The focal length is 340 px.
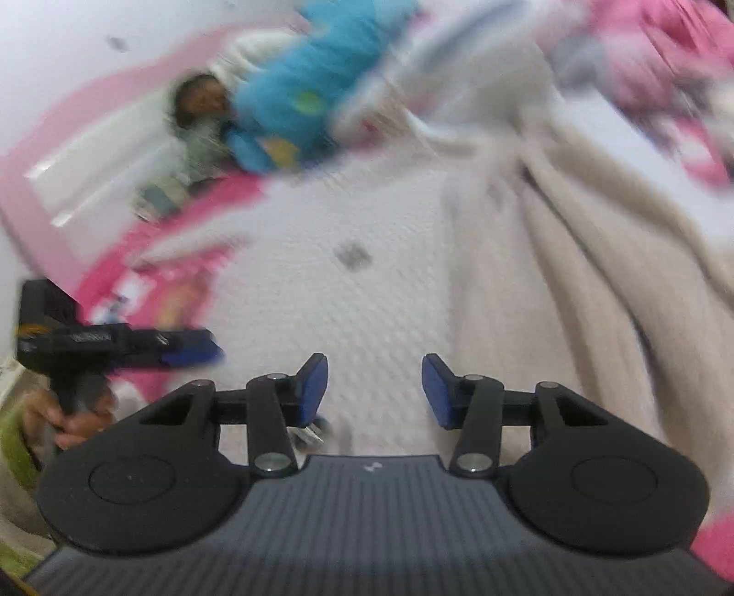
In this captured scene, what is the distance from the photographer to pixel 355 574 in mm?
35

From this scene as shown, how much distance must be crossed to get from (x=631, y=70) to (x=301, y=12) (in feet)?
2.799

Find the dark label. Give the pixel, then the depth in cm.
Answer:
(352, 255), 28.3 cm

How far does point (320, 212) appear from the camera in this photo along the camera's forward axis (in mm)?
381

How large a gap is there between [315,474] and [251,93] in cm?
73.2

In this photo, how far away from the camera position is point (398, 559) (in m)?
0.038

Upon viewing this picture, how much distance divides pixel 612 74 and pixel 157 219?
102.8cm

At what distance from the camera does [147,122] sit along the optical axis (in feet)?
2.765

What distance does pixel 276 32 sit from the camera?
2.505ft

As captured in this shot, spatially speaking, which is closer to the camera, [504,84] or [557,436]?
[557,436]

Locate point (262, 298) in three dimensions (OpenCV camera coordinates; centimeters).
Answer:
(-9.8, 0.2, 28.7)

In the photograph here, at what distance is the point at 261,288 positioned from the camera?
11.78 inches

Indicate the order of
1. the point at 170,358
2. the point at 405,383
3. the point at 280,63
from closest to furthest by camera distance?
1. the point at 405,383
2. the point at 170,358
3. the point at 280,63

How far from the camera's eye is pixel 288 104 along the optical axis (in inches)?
22.42

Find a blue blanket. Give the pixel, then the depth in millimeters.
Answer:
[294,101], 565 millimeters

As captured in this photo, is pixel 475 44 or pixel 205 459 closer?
pixel 205 459

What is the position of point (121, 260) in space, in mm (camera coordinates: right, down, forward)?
(-570, -80, 617)

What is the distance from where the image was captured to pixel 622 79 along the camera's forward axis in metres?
0.321

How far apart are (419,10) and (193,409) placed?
2.331 ft
